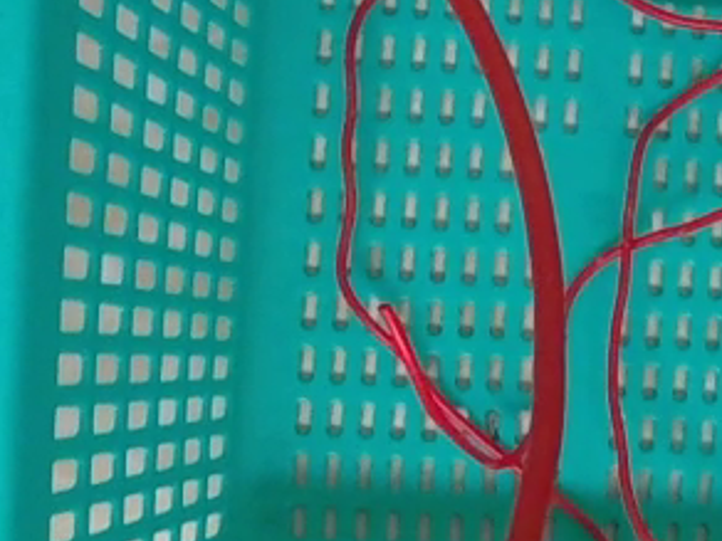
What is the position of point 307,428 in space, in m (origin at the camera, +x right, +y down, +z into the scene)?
(-0.015, 0.046, 0.283)

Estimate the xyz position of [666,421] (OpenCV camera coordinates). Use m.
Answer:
(0.088, 0.043, 0.272)

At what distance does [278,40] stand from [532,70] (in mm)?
73

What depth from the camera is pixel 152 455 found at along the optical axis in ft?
0.76

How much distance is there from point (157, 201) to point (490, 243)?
0.314 ft

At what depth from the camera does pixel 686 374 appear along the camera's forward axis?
10.78 inches

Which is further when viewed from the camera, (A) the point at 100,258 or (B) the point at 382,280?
(B) the point at 382,280

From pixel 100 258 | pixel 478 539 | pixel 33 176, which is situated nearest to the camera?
pixel 33 176

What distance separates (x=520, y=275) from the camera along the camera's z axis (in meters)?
0.28

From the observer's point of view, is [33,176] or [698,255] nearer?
[33,176]

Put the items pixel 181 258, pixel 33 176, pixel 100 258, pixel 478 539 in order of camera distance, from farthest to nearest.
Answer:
pixel 478 539
pixel 181 258
pixel 100 258
pixel 33 176

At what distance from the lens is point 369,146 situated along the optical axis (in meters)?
0.28

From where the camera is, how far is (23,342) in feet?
0.62

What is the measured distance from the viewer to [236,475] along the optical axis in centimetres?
27.5

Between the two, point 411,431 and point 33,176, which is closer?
point 33,176

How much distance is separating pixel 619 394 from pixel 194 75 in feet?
0.47

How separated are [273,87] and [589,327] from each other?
113 mm

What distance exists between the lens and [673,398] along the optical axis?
10.74 inches

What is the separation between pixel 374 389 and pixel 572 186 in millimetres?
82

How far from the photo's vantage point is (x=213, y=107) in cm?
26.0

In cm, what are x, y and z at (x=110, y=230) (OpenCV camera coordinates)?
(-5.2, -0.8, 21.5)

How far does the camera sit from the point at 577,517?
0.881ft

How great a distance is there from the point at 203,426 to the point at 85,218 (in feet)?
0.25
